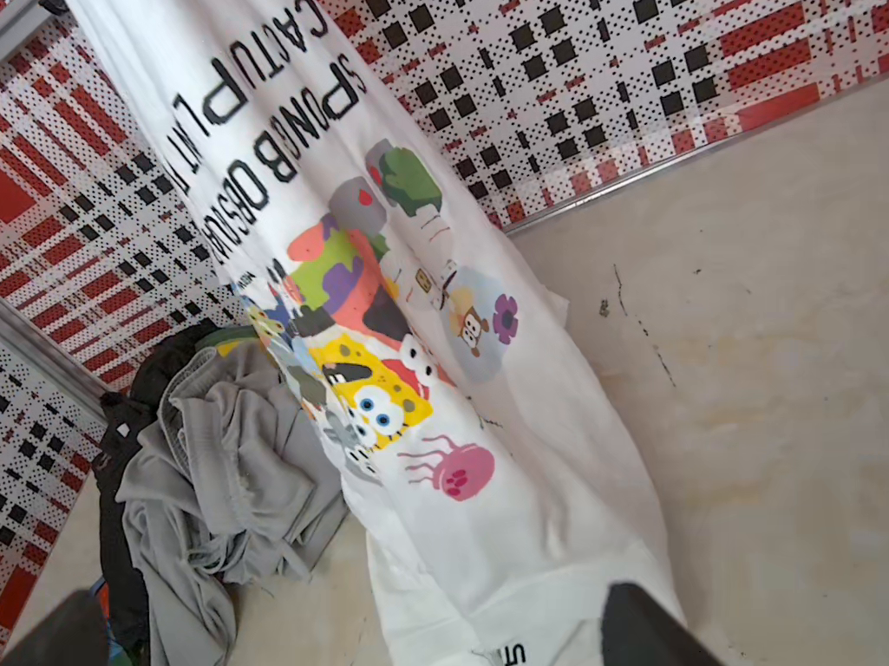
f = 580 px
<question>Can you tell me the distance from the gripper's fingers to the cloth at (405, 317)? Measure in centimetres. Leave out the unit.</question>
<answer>18.8</answer>
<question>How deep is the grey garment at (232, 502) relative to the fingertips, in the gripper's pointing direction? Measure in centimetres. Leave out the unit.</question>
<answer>29.8</answer>
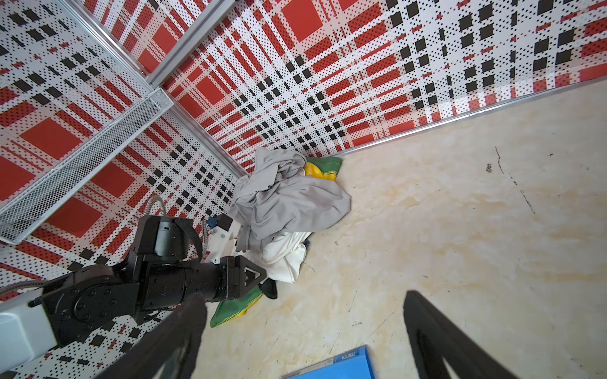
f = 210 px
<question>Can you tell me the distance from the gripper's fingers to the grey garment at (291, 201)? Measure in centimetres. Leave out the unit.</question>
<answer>37.4</answer>
